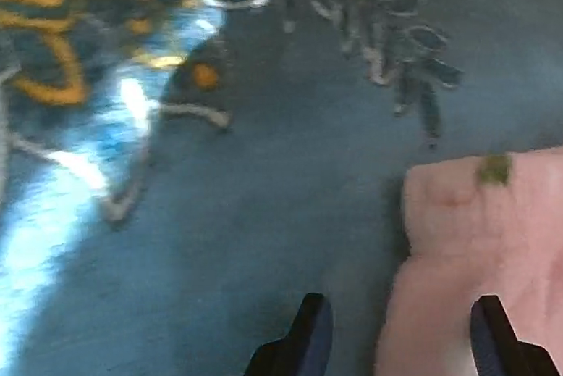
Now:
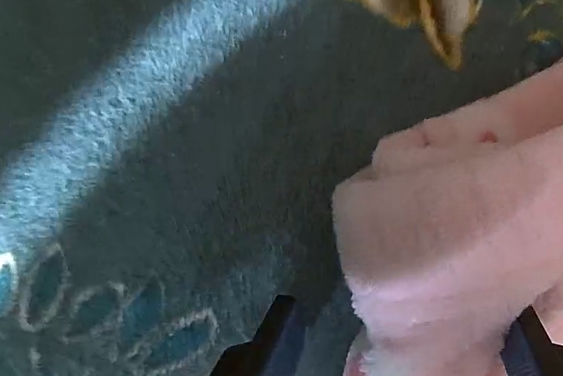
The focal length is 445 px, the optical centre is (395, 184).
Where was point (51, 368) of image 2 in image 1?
out of view
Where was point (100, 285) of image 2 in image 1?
out of view
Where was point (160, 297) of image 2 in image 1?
out of view
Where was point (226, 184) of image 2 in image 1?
out of view
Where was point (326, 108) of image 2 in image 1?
out of view
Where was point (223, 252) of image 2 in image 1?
out of view
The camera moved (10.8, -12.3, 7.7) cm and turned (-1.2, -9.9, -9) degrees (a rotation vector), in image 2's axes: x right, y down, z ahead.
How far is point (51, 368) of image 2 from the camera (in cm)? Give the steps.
Same point in image 1: out of view, so can't triangulate
Estimated depth ≈ 8.1 cm
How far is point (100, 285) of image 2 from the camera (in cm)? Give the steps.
Same point in image 1: out of view, so can't triangulate
Estimated depth ≈ 9.2 cm
